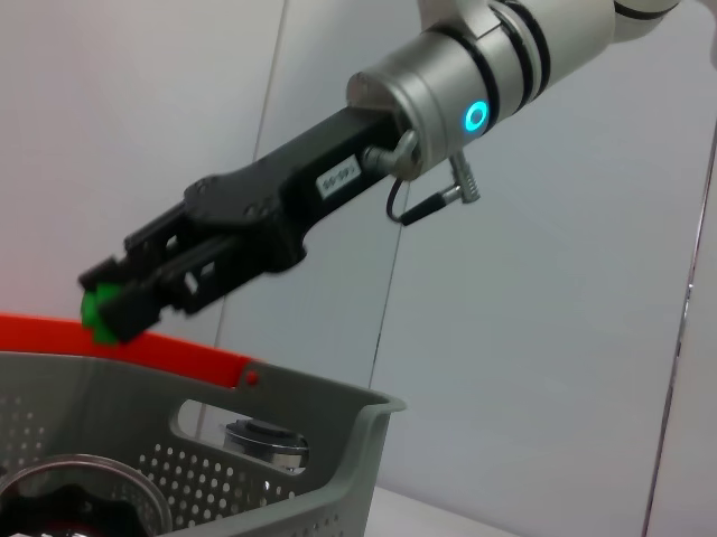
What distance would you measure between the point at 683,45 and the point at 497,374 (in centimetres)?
49.2

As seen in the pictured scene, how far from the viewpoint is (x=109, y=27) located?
0.503 m

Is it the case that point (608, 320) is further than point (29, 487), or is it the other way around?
point (608, 320)

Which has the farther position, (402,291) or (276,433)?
(402,291)

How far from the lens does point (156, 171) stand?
56.2cm

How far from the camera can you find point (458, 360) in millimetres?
962

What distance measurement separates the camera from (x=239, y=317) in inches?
27.16

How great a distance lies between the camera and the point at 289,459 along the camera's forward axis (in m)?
0.588

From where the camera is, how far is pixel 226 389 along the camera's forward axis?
0.464 meters

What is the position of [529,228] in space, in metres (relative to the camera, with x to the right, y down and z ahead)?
(0.246, -0.062, 0.948)

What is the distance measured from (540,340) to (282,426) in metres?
0.566

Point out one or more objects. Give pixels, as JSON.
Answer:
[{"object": "green block", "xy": [92, 310]}]

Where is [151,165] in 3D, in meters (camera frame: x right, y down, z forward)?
(-0.162, -0.088, 0.557)

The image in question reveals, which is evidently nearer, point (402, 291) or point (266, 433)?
point (266, 433)

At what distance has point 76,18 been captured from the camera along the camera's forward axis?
478 mm

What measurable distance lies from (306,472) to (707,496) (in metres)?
0.602

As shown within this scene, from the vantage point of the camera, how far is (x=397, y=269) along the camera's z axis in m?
1.024

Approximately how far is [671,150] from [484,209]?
24.8 centimetres
